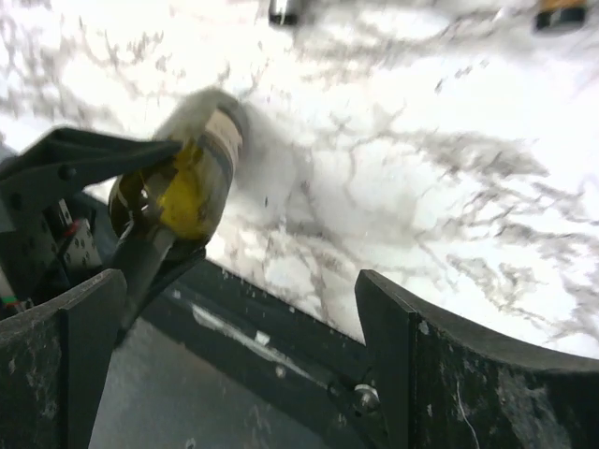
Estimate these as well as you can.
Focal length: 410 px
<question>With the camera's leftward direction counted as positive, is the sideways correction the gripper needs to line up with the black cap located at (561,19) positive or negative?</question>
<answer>Negative</answer>
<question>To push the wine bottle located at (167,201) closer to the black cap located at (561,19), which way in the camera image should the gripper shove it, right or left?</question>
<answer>Right</answer>
